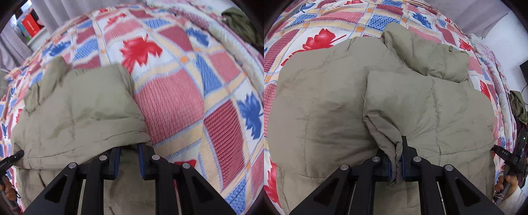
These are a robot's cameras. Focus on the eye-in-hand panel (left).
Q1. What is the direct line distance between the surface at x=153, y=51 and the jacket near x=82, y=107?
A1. 196mm.

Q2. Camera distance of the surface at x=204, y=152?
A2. 115mm.

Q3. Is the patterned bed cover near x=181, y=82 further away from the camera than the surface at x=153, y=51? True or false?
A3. False.

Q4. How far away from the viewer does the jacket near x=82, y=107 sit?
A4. 153mm.

